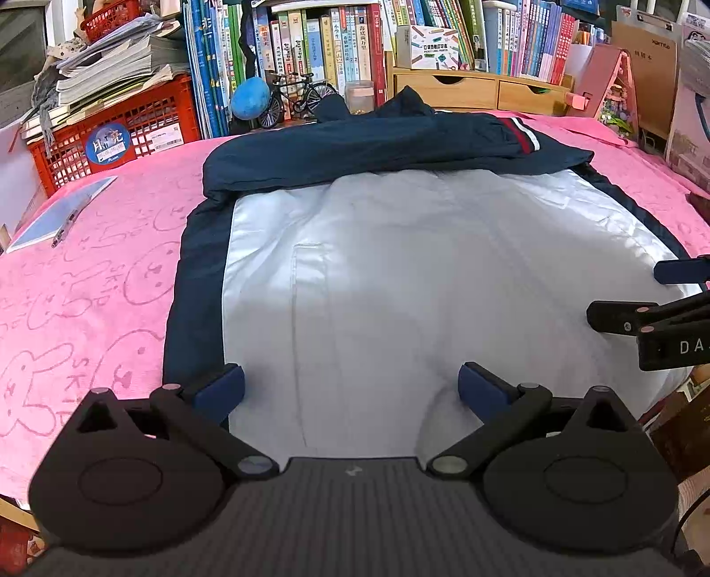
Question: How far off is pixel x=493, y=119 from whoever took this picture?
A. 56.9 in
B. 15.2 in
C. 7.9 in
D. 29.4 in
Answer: B. 15.2 in

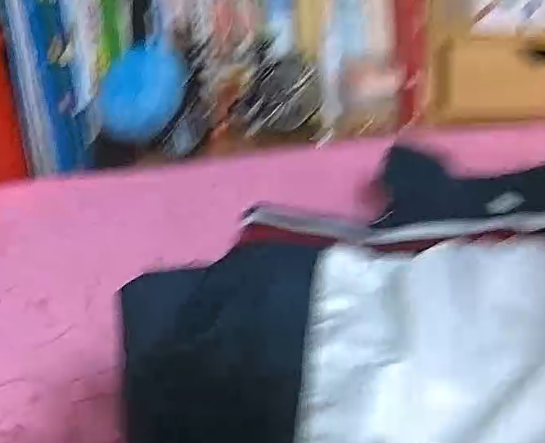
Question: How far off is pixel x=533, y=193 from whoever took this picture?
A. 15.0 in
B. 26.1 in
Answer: A. 15.0 in

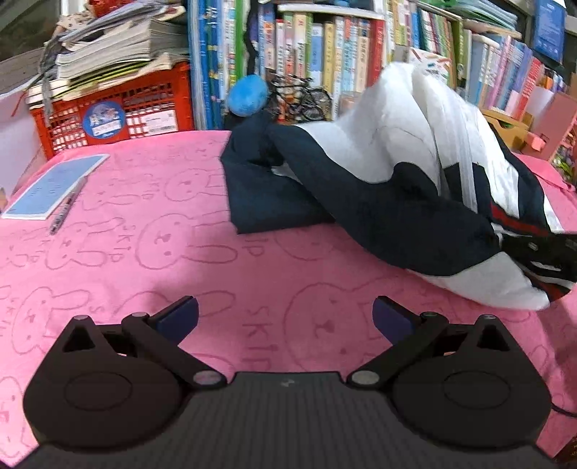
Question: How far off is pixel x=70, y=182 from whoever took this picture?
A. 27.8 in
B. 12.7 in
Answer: B. 12.7 in

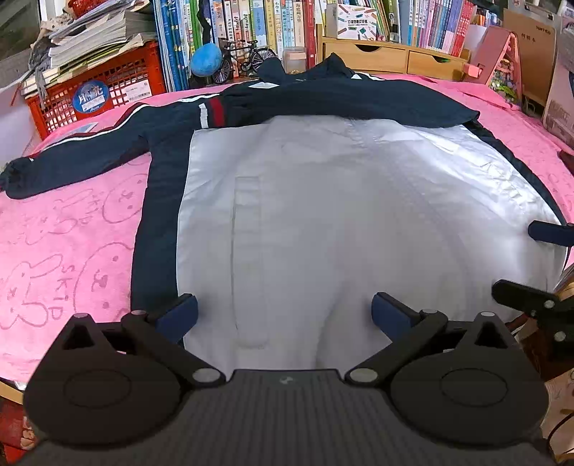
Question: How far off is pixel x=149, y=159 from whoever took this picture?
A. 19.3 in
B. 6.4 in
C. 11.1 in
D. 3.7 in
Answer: C. 11.1 in

